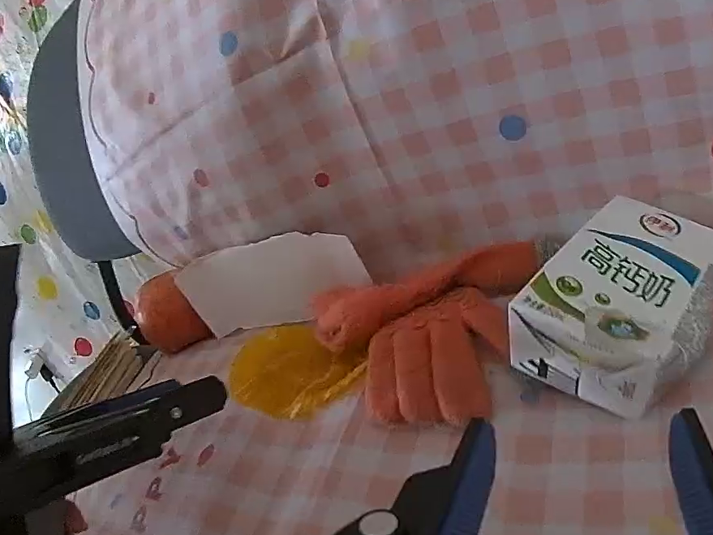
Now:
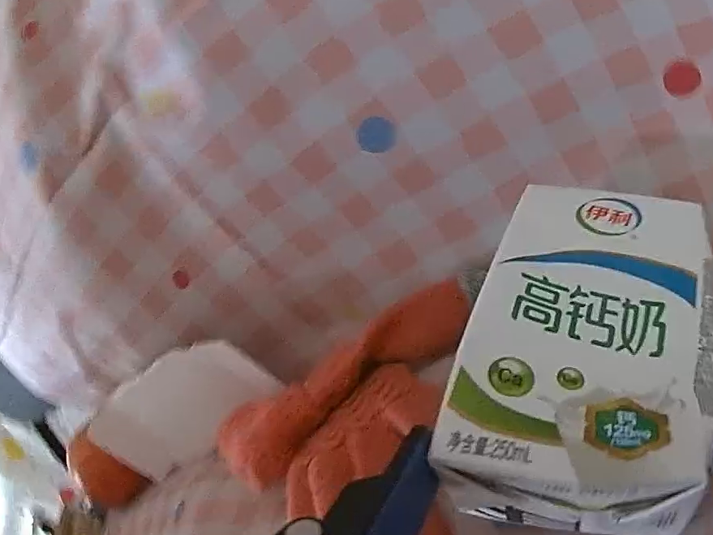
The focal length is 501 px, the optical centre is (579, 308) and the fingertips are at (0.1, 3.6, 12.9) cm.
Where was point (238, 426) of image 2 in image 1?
[340, 296]
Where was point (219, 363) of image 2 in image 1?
[328, 252]
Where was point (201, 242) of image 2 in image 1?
[351, 157]
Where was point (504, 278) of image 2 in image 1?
[584, 238]
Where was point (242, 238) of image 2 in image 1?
[385, 165]
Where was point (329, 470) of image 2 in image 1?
[410, 342]
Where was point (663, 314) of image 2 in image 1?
[671, 286]
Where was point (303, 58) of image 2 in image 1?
[480, 61]
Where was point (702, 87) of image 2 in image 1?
out of view
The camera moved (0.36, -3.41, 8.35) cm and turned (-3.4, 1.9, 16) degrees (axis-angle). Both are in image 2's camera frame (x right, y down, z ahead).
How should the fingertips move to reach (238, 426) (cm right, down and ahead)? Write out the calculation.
Match in image 1: (340, 296)
Lens distortion: too large to triangulate
Depth by eye ≈ 18.2 cm
Right of the camera ≈ -15.2 cm
Down from the camera ≈ 5.3 cm
From the fingertips = (right, down, depth) - fingertips = (-15.2, 5.3, 18.2) - (0.1, 3.6, 12.9) = (-15.3, 1.7, 5.3) cm
Between the fingers? no
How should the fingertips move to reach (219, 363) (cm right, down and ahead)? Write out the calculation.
Match in image 1: (328, 252)
Lens distortion: too large to triangulate
Depth by eye ≈ 19.4 cm
Right of the camera ≈ -17.3 cm
Down from the camera ≈ 2.6 cm
From the fingertips = (right, down, depth) - fingertips = (-17.3, 2.6, 19.4) - (0.1, 3.6, 12.9) = (-17.4, -1.0, 6.5) cm
Between the fingers? no
